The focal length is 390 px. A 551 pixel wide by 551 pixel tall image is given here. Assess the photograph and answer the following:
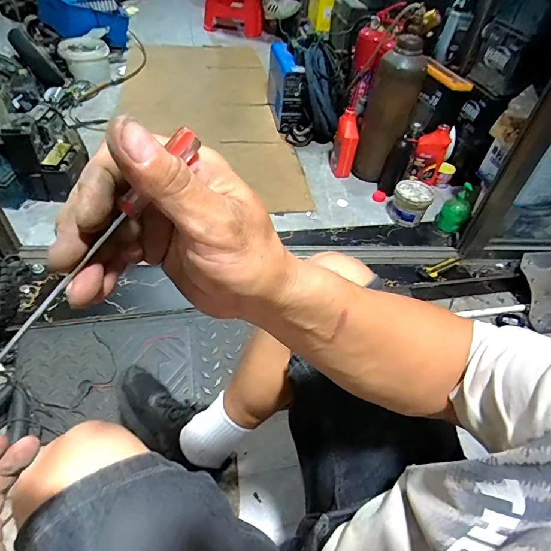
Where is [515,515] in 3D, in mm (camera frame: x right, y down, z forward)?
(172, 172, 278)

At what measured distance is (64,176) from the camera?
45.92 inches

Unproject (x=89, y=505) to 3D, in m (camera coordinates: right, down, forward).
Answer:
(-0.152, 0.188, 0.317)

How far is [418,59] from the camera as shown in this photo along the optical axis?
120.6cm

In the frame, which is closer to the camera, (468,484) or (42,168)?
(468,484)

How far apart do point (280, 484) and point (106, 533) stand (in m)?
0.551

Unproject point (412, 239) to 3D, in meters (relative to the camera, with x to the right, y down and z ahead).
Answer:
(0.446, -0.116, 1.259)

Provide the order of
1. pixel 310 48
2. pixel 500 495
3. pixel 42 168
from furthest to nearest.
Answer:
pixel 310 48 > pixel 42 168 > pixel 500 495

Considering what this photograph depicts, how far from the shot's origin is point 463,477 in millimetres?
317

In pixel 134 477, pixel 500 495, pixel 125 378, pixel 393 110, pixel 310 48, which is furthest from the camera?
pixel 310 48

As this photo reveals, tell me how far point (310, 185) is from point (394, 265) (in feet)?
1.498

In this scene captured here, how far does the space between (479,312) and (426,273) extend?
20.9cm

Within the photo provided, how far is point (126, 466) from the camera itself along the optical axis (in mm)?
347

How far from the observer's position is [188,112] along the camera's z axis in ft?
6.050

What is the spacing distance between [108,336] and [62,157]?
607mm

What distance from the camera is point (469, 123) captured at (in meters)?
1.408

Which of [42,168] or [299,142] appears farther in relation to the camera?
[299,142]

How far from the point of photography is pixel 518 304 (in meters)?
1.168

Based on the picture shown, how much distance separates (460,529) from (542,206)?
1.172 meters

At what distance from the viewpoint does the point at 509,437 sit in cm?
28.5

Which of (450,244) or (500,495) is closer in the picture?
(500,495)

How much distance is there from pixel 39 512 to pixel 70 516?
26mm

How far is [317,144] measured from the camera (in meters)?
1.595
